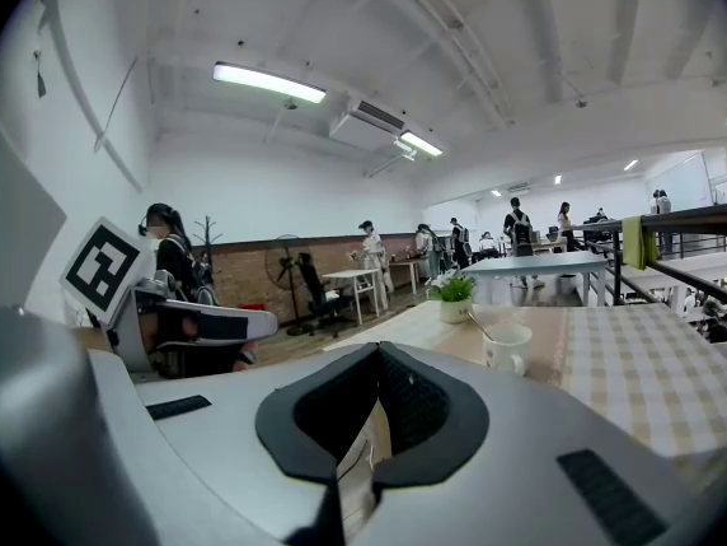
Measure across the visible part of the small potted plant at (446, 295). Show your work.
Real size ≈ 14.8 cm
Opposite edges: (429, 293), (471, 299)
Size in the image = √((471 − 429)² + (299 − 293)²) = 42 px
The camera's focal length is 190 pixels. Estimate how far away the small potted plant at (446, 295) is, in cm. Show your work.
Depth = focal length × real size ÷ size in the image = 190 × 14.8 ÷ 42 = 67.0 cm
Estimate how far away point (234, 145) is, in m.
2.395
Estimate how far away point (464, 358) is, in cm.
41.0
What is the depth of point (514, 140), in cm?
317.7
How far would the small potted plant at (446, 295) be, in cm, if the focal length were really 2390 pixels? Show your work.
Depth = focal length × real size ÷ size in the image = 2390 × 14.8 ÷ 42 = 842.2 cm
